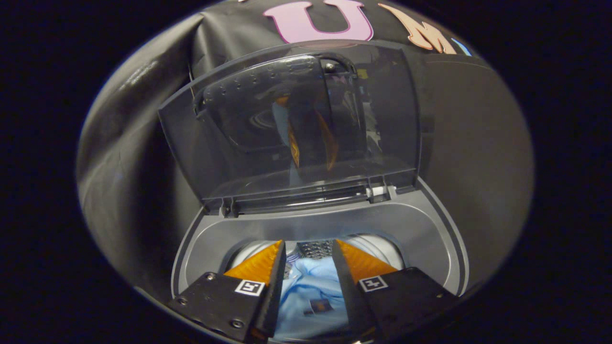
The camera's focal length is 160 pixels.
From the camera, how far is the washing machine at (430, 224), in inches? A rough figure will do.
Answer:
5in
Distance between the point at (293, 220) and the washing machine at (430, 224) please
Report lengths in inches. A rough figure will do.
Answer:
7in
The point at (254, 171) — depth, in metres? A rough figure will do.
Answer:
0.20m
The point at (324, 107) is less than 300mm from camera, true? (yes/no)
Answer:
yes
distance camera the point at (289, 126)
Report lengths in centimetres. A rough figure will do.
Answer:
16cm
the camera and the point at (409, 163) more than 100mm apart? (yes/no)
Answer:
yes
